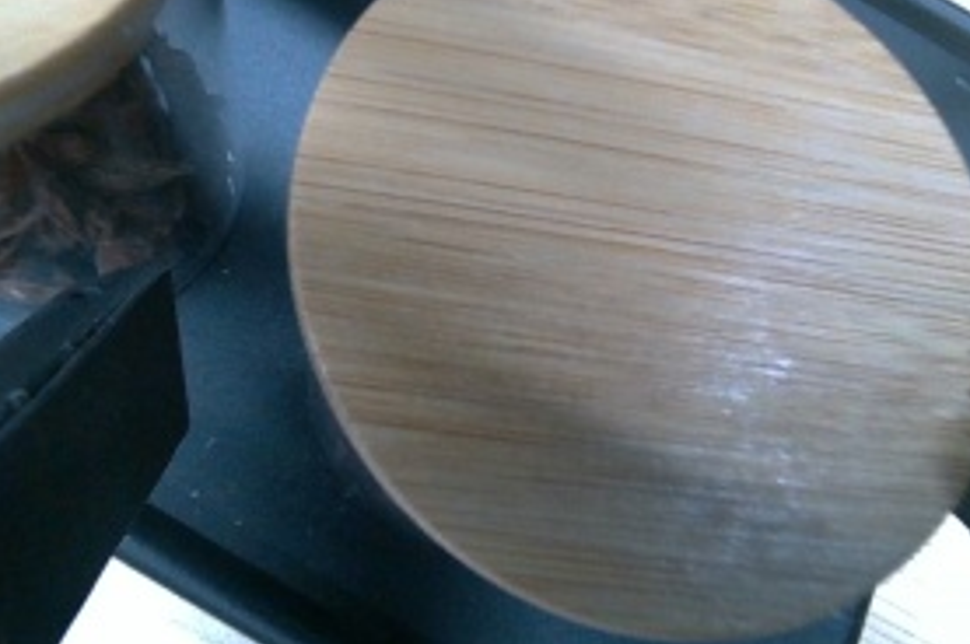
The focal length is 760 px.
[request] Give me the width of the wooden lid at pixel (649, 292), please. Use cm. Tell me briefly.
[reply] About 6.6 cm across.
